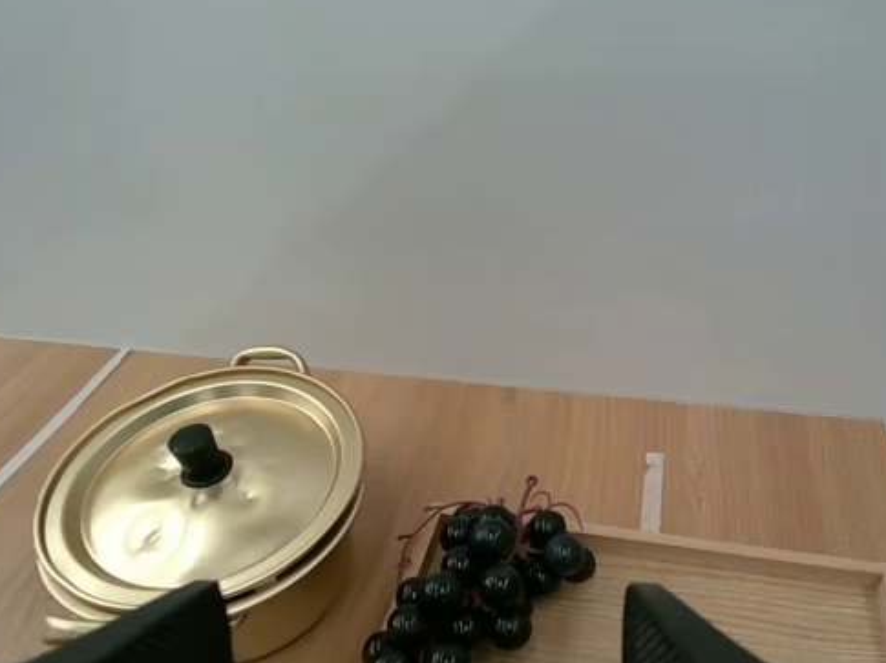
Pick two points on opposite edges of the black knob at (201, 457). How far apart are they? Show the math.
True size ≈ 3.2 cm
Opposite edges: (189, 426), (212, 484)
Apparent size = √((212 - 189)² + (484 - 426)²) = 62 px
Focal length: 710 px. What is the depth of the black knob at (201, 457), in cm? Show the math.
Distance from the camera = focal length × true size / apparent size = 710 × 3.2 / 62 = 36.6 cm
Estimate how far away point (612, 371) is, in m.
0.516
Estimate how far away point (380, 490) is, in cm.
46.8
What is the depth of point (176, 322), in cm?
57.1
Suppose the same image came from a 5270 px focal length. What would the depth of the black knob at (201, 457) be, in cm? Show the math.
Distance from the camera = focal length × true size / apparent size = 5270 × 3.2 / 62 = 272.0 cm
